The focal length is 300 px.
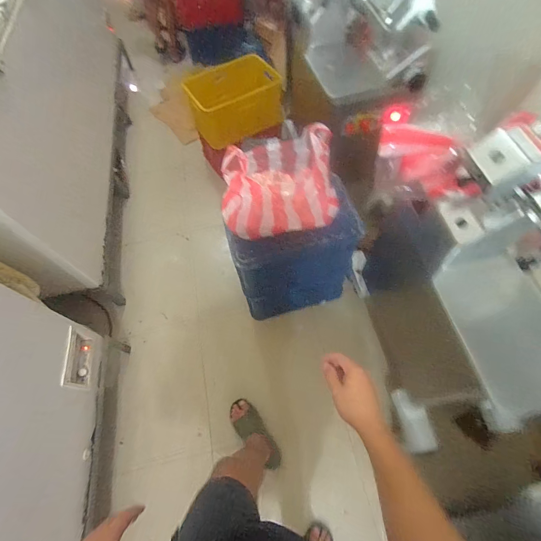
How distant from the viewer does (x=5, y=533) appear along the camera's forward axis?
0.828 meters

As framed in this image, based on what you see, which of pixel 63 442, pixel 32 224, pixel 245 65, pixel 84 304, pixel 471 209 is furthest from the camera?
pixel 245 65

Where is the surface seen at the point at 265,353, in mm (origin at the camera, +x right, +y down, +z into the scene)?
(-24, 418, 1494)

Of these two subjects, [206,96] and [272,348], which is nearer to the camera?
[272,348]

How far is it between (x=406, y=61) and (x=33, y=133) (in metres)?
1.446

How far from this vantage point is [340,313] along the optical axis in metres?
1.502

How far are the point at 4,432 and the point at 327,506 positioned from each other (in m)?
1.124

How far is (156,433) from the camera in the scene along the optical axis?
1.324 meters

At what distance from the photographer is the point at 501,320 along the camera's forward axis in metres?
0.972

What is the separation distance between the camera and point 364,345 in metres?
1.449

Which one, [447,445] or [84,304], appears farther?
[84,304]

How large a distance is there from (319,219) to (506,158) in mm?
569

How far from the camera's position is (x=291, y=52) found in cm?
152.3

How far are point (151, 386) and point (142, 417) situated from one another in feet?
0.429

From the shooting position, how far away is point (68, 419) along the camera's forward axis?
1031 millimetres

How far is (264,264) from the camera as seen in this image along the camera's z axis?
1.100m

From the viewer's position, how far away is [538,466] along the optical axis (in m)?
0.944

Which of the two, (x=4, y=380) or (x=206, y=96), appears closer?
(x=4, y=380)

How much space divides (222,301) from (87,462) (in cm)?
82.5

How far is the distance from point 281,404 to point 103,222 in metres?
1.289

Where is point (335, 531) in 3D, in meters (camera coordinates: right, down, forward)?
(0.243, 0.979, 1.117)

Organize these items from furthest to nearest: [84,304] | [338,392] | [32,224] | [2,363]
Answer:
[84,304] → [32,224] → [2,363] → [338,392]

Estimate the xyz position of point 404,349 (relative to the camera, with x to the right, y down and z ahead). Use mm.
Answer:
(535, 316, 1188)
